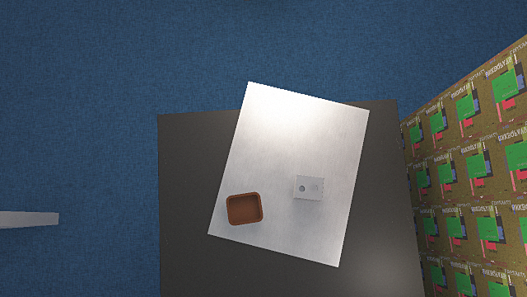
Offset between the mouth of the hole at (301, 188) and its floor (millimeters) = 16
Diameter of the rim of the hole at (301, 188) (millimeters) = 19
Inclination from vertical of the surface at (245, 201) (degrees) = 90
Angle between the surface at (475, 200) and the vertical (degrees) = 0
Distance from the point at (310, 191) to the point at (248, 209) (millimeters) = 215
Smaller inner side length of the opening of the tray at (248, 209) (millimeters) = 80
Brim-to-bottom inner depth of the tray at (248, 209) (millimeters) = 14
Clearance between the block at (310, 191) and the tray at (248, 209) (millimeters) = 105
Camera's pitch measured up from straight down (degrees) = 11
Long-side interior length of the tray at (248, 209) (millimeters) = 96
